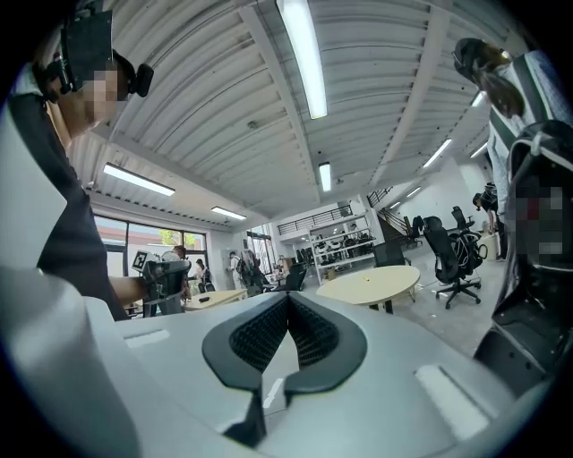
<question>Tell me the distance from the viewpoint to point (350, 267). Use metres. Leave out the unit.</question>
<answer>4.60</answer>
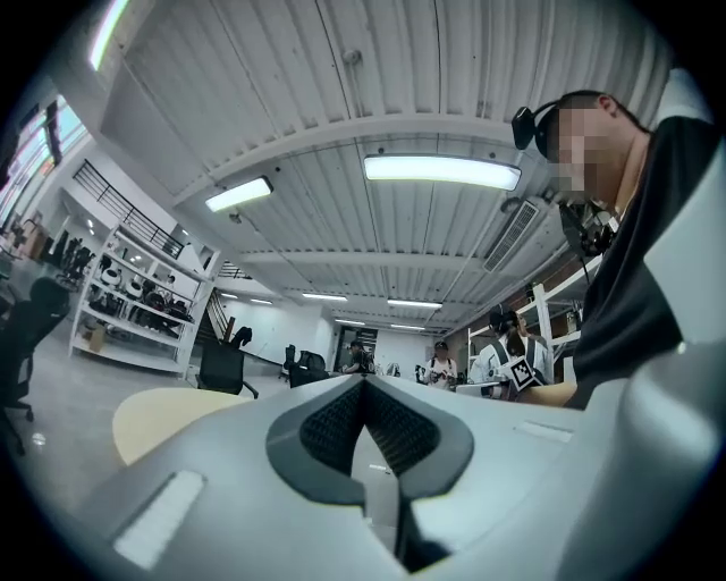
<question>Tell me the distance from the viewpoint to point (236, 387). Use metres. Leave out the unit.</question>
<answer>1.43</answer>
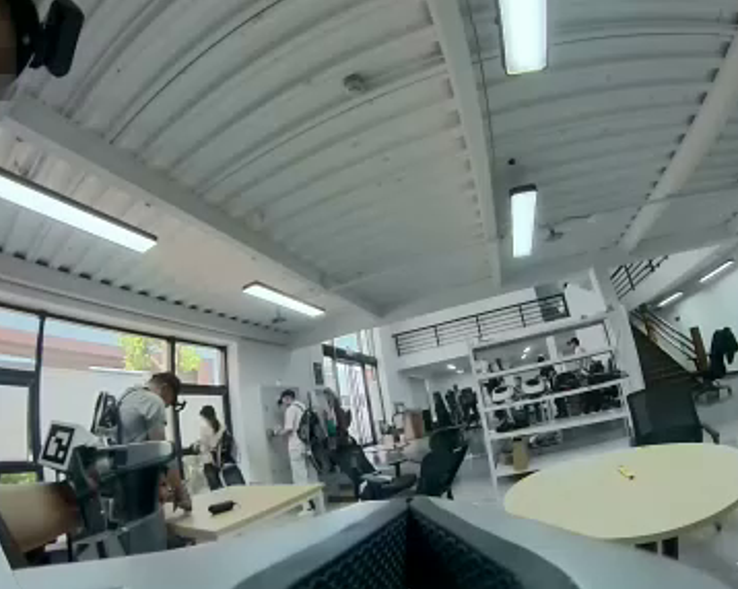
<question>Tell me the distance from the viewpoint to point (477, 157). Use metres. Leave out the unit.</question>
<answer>1.96</answer>
